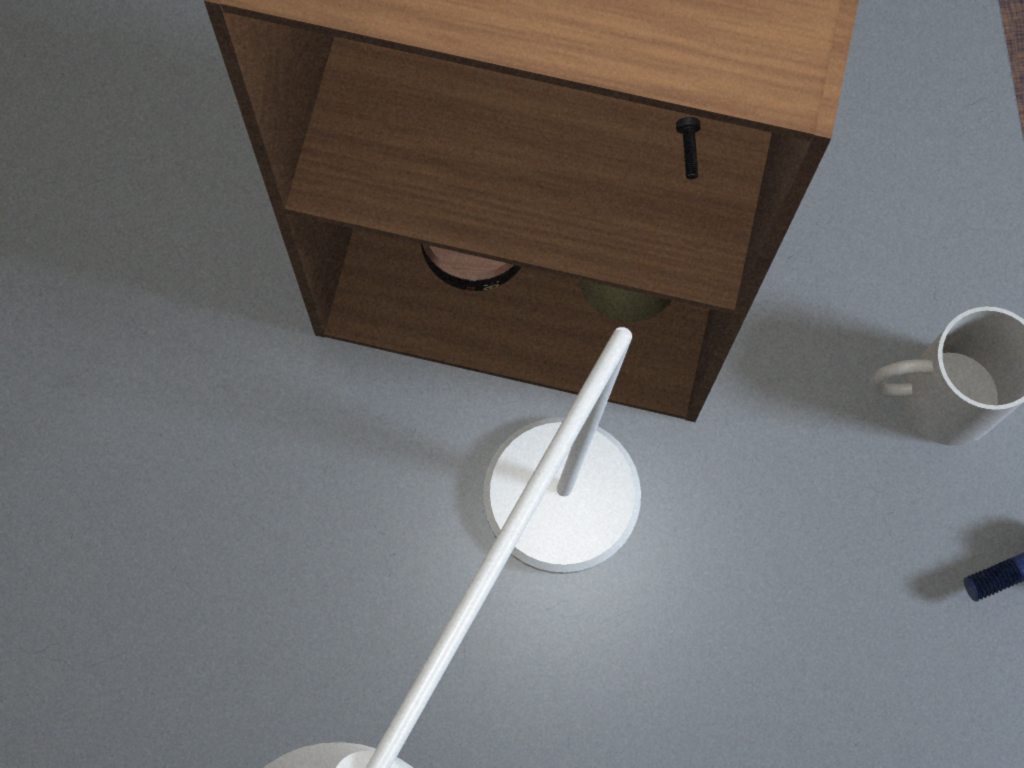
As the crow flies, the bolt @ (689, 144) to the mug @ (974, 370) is 0.4 m.
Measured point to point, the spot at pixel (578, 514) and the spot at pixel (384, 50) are 0.4 m apart.
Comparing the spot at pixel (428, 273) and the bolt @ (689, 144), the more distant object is the spot at pixel (428, 273).
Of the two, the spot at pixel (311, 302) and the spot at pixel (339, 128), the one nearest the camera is the spot at pixel (339, 128).
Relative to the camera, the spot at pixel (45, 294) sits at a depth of 1.3 m.
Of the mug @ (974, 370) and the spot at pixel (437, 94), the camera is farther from the mug @ (974, 370).
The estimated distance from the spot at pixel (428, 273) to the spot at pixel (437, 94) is 0.3 m.
